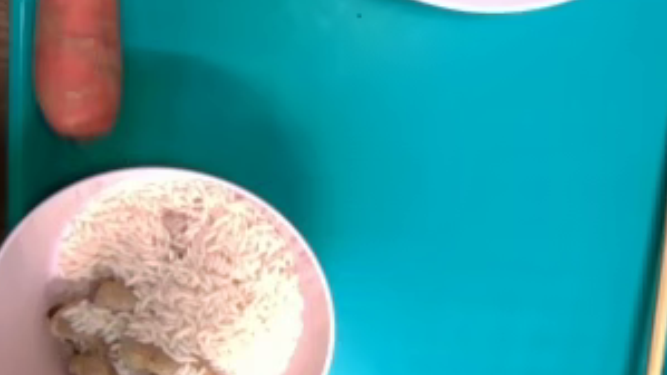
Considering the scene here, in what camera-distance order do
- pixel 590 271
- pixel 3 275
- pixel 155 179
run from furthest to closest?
pixel 590 271 > pixel 155 179 > pixel 3 275

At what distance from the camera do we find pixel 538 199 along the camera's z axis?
0.304m

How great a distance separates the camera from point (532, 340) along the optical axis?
1.051 feet

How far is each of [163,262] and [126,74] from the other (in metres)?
0.071

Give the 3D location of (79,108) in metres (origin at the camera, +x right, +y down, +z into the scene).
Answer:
(-0.085, -0.026, 0.247)

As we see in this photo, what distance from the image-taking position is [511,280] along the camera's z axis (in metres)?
0.312

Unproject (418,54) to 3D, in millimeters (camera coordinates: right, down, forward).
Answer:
(33, -51, 284)

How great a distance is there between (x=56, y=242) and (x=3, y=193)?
27 mm

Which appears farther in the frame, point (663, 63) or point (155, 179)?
point (663, 63)

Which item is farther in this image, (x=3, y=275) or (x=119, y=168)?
(x=119, y=168)

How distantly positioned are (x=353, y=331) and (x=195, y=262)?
0.255 ft

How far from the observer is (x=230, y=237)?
27.4 cm

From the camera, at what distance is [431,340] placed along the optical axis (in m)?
0.314

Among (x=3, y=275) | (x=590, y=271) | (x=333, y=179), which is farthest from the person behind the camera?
(x=590, y=271)

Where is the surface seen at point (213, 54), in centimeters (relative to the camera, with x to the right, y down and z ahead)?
(-4.5, -4.9, 27.4)

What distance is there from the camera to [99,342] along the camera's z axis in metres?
0.278

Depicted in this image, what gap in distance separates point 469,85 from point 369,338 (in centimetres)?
11.4

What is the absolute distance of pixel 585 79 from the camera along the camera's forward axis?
0.965ft

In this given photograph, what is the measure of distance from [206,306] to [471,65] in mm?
139

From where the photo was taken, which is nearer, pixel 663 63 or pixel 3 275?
pixel 3 275

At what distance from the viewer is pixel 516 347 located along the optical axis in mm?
320

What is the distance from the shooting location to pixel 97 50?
245mm

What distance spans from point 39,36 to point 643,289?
0.875 ft
